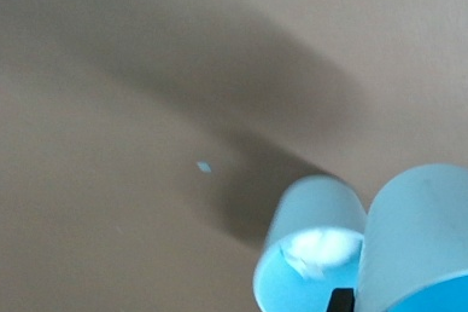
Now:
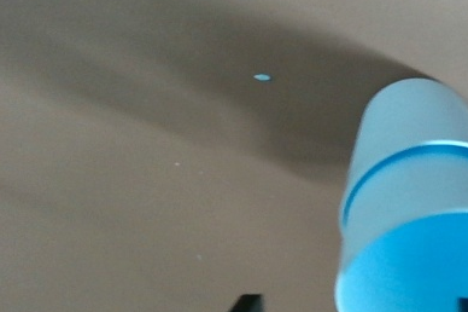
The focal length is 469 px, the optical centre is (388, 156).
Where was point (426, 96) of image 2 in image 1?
[331, 193]
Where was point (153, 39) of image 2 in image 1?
[122, 133]
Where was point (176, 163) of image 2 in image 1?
[122, 231]
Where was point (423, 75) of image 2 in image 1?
[332, 176]
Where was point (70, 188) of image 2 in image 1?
[19, 247]
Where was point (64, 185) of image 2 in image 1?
[14, 245]
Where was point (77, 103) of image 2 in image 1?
[46, 177]
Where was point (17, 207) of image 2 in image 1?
out of view
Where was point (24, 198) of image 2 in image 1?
out of view
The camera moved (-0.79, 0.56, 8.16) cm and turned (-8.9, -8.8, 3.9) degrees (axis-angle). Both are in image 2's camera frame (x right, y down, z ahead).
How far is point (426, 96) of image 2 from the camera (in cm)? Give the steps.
Same point in image 1: (331, 193)
Lens distortion: small
Without the rotation = (331, 193) rotated by (8.9, 8.8, -3.9) degrees = (404, 121)
Shift in y = 121 − 96 = 25 px
Pixels from centre = 121 − 156 = -35 px
Depth = (focal length × move down − pixels from centre × move ahead) ÷ shift = (469 × 0.56 − (-35) × 8.16) ÷ 25 = (262.64 − (-285.6)) ÷ 25 = 548.24 ÷ 25 = 21.9 cm
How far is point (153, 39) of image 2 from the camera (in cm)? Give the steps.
Same point in image 1: (122, 133)
Lens distortion: small
Without the rotation = (122, 133) rotated by (8.9, 8.8, -3.9) degrees = (204, 78)
Shift in x = 204 − 153 = 51 px
Pixels from centre = 204 − 388 = -184 px
Depth = (focal length × move right − pixels from centre × move ahead) ÷ shift = (469 × (-0.79) − (-184) × 8.16) ÷ 51 = (-370.51 − (-1501.44)) ÷ 51 = 1130.93 ÷ 51 = 22.2 cm
